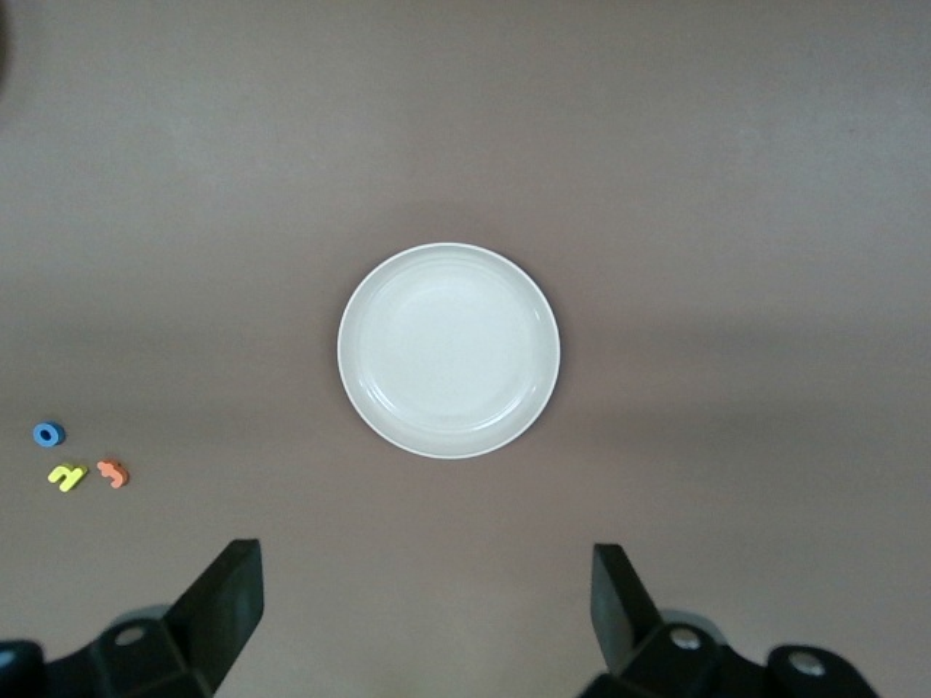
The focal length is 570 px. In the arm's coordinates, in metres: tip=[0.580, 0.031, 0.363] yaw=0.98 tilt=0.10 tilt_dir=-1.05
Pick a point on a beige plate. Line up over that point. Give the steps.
Beige plate: pixel (448, 349)
Where the gripper would land: (471, 334)
Error right in the picture ≈ -0.021 m
Error up in the picture ≈ -0.014 m
Picture right, in the arm's axes = (cos(yaw), sin(yaw)) = (cos(0.98), sin(0.98)) = (0.557, 0.830)
Picture up, in the arm's axes = (-sin(yaw), cos(yaw)) = (-0.830, 0.557)
Move = error right × picture right + error up × picture up = -0.021 × (0.557, 0.830) + (-0.014) × (-0.830, 0.557) = (0.000, -0.025) m
Goal = tip + move = (0.580, 0.031) + (0.000, -0.025) = (0.580, 0.006) m
Length of the move = √(0.000² + (-0.025)²) = 0.025 m
Lined up before the move (within 0.02 m)? 0.025 ≥ 0.02, so no
